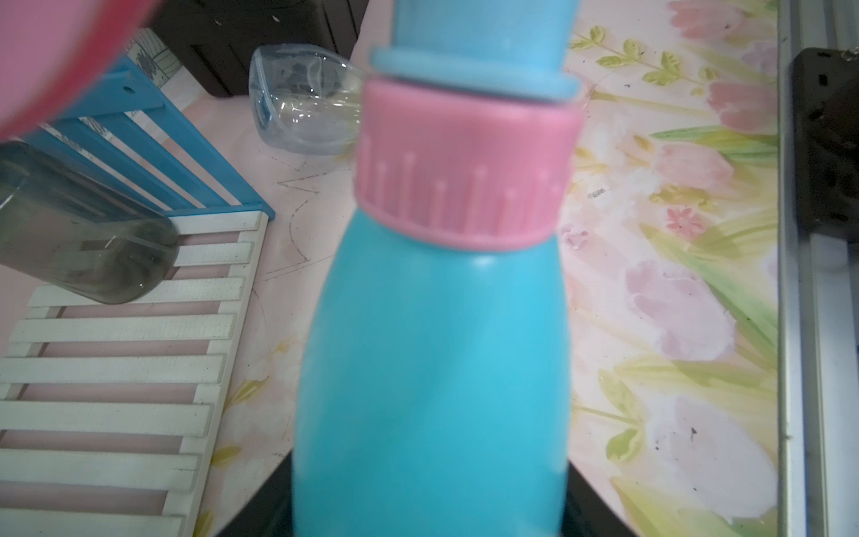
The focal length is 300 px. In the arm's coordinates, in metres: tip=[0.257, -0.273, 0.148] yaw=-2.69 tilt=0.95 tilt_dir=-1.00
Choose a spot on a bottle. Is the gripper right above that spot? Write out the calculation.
Bottle: at (82, 237)
Going straight down, the gripper lands at: (456, 427)
Offset right in the picture ≈ -0.252 m
Offset up in the picture ≈ 0.113 m
Picture right, in the arm's axes = (cos(yaw), sin(yaw)) = (cos(-2.69), sin(-2.69)) = (-0.900, -0.436)
Picture up, in the arm's axes = (-sin(yaw), cos(yaw)) = (0.436, -0.900)
Move = offset right × picture right + offset up × picture up = -0.252 × (-0.900, -0.436) + 0.113 × (0.436, -0.900) = (0.276, 0.008) m
Goal = tip + move = (0.257, -0.273) + (0.276, 0.008) = (0.533, -0.265) m
Length of the move = √(0.276² + 0.008²) = 0.276 m
Lined up (within 0.02 m)? 0.276 ≥ 0.02, so no
